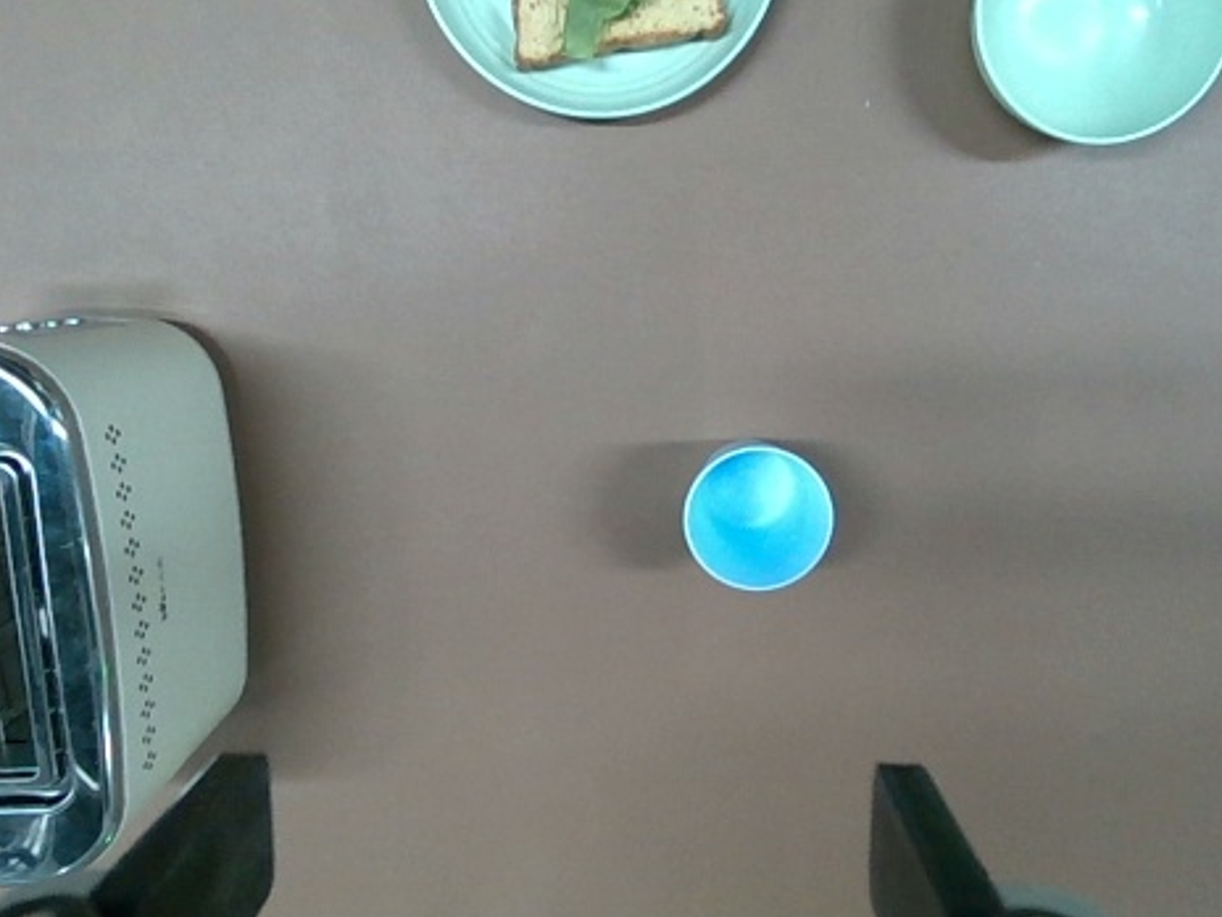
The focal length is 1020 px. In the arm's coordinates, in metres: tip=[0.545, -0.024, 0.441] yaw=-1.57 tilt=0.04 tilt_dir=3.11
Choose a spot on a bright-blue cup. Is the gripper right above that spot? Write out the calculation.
Bright-blue cup: at (762, 512)
Spot straight below the gripper: (622, 441)
Gap right in the picture: about 0.082 m
Gap up in the picture: about -0.042 m
Picture right, in the arm's axes = (cos(yaw), sin(yaw)) = (cos(-1.57), sin(-1.57)) = (0.001, -1.000)
Picture up, in the arm's axes = (-sin(yaw), cos(yaw)) = (1.000, 0.001)
Move = gap right * picture right + gap up * picture up = 0.082 * (0.001, -1.000) + (-0.042) * (1.000, 0.001) = (-0.042, -0.082) m
Goal = tip + move = (0.545, -0.024) + (-0.042, -0.082) = (0.503, -0.106) m
Length of the move = sqrt((-0.042)^2 + (-0.082)^2) = 0.092 m
Lined up (within 0.02 m)? 0.092 >= 0.02, so no
